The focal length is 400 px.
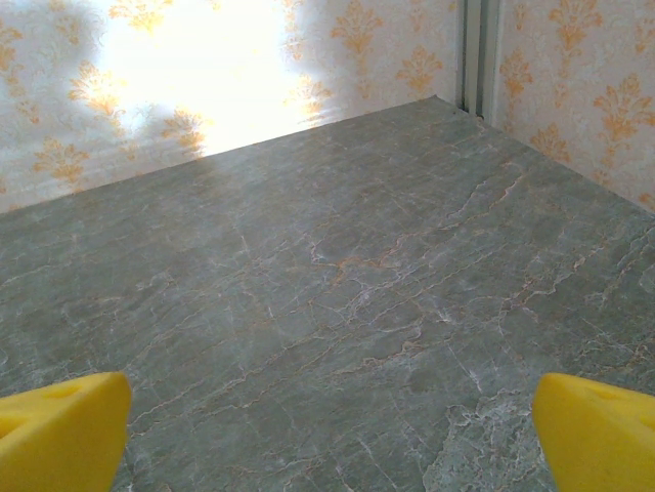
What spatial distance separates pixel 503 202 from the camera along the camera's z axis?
1.003 feet

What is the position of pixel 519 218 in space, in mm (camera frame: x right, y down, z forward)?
(135, -17, 286)

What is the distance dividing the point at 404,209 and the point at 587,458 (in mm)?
254

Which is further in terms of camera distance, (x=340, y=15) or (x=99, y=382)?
(x=340, y=15)

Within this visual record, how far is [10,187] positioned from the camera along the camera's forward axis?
1.453ft

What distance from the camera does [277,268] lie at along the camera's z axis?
287 millimetres

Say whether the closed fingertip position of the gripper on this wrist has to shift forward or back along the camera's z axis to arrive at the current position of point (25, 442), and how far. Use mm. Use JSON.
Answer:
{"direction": "back", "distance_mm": 30}

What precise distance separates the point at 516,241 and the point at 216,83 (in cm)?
35.1

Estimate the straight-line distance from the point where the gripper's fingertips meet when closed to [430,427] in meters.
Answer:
0.108

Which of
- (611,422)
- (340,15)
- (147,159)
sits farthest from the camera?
(147,159)

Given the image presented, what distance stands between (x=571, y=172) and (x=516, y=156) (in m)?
0.050

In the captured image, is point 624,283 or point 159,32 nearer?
point 624,283

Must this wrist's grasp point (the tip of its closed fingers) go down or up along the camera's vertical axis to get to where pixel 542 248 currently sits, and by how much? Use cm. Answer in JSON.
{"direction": "up", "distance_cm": 3.1}

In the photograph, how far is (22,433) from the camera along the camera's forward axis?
65mm

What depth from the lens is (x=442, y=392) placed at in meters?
0.192

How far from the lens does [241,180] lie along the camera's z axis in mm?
409

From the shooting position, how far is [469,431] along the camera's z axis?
0.175 metres

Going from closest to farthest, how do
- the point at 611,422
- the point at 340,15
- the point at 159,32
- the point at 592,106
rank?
1. the point at 611,422
2. the point at 592,106
3. the point at 159,32
4. the point at 340,15

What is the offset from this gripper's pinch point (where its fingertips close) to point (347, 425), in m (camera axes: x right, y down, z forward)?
(0.007, 0.050, 0.093)

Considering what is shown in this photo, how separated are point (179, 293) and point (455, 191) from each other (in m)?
0.229

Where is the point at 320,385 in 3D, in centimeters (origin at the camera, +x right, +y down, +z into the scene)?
(-0.6, 7.4, 20.6)

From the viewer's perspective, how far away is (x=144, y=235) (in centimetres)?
35.5

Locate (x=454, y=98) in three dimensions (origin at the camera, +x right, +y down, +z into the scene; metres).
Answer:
(0.160, -0.186, 0.517)

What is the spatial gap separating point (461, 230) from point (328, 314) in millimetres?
117

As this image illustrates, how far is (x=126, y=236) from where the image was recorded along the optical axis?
35.9cm

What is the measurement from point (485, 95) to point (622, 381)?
0.392 m

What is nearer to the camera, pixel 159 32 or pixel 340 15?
pixel 159 32
